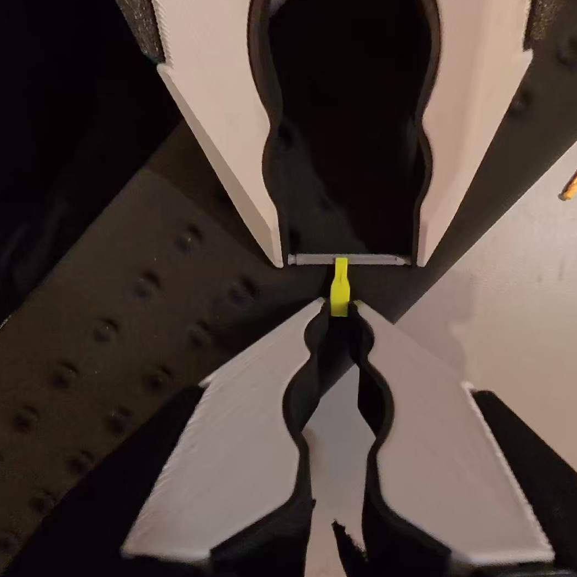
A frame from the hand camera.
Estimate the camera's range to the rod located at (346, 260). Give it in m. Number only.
0.148
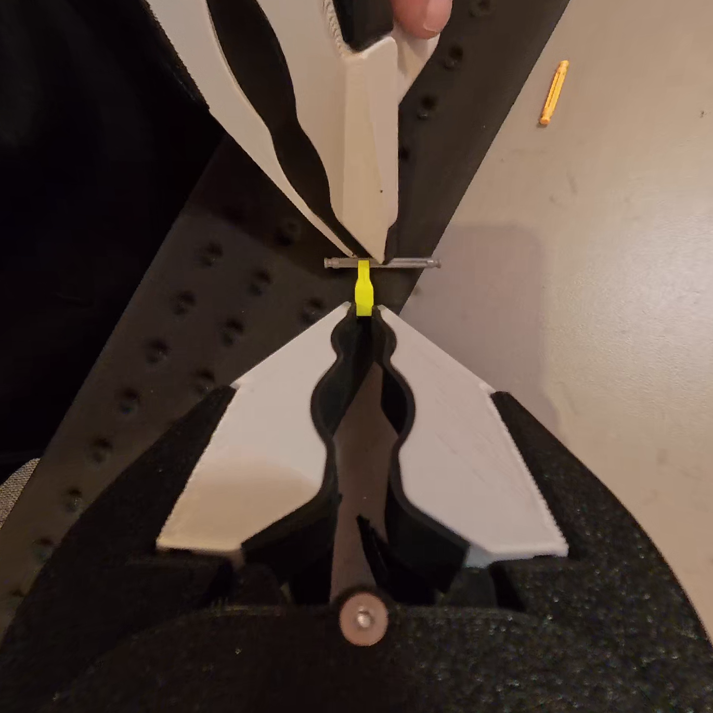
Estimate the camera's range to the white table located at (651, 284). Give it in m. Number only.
0.146
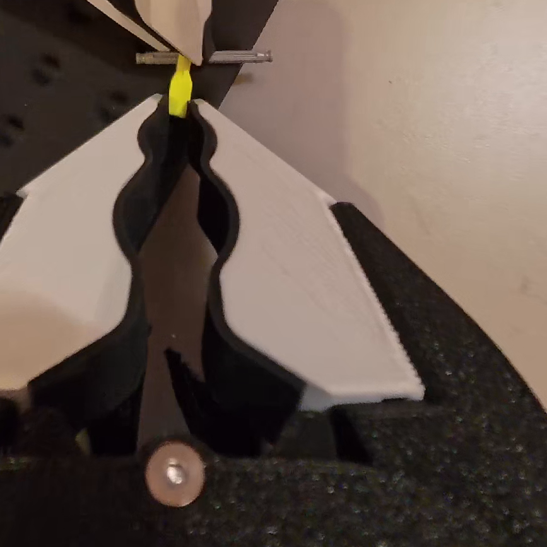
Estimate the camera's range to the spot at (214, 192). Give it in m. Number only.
0.099
